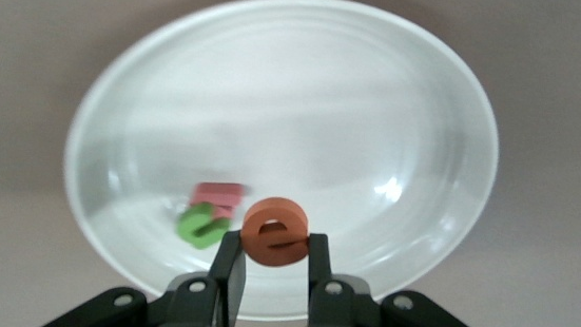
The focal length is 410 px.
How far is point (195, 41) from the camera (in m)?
0.162
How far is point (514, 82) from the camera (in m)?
0.203
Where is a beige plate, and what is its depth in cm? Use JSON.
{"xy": [283, 65], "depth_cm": 18.0}
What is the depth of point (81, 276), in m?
0.251
